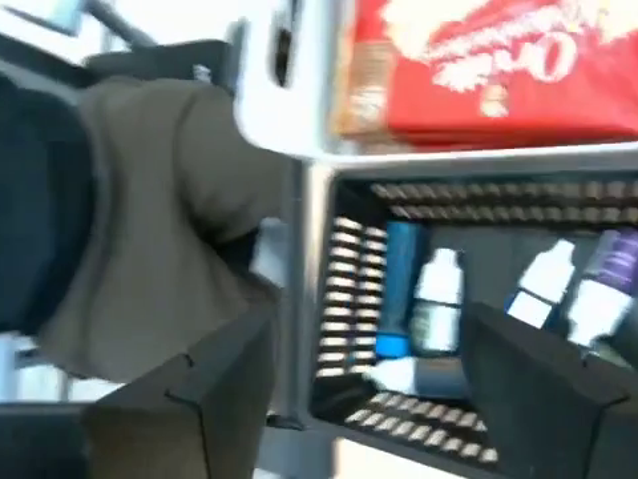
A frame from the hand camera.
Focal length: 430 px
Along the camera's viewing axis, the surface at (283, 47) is 22.0 centimeters out.
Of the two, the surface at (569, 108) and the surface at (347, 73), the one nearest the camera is the surface at (569, 108).
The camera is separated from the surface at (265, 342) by 8.9 centimeters.
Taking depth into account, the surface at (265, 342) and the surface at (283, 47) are 17.8 centimeters apart.
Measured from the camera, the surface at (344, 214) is 19.7 centimeters away.
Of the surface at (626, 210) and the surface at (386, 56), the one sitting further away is the surface at (386, 56).
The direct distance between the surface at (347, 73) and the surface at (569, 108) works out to 10.4 centimeters.
